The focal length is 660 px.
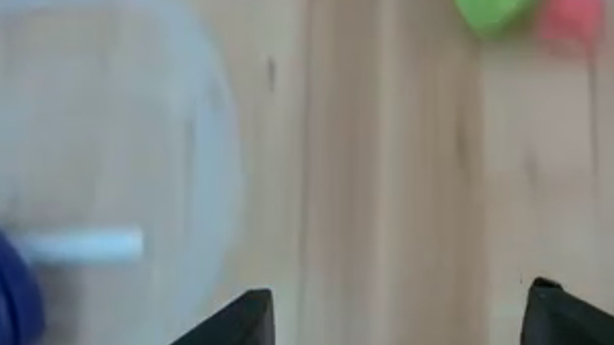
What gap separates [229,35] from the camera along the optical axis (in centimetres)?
31.3

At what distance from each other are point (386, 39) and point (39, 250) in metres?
0.18

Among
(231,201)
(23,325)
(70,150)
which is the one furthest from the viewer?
(70,150)

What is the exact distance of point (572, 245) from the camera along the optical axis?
0.26 metres

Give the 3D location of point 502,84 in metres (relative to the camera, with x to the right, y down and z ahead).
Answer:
(0.084, -0.037, 0.281)

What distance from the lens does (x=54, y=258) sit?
29.4cm

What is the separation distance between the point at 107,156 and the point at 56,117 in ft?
0.11

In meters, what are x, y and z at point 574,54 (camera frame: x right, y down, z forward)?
(0.114, -0.050, 0.278)

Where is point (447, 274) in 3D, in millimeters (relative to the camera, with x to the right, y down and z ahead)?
(57, 41, 264)

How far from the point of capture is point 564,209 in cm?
26.1

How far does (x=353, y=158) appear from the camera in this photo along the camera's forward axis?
0.28 metres

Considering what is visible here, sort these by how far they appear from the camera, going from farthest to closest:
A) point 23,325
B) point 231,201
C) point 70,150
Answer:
point 70,150 → point 231,201 → point 23,325

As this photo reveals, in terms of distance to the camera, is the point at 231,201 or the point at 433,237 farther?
the point at 231,201

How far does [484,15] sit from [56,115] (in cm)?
20.1

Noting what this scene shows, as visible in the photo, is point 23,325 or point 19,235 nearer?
point 23,325

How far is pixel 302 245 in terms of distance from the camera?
0.915 feet

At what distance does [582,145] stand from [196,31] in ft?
0.59

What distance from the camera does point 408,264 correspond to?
0.879 feet

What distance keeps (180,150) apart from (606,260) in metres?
0.19

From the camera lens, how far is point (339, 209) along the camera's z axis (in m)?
0.28

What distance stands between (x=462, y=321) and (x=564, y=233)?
0.176 ft

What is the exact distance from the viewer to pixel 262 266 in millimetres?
280
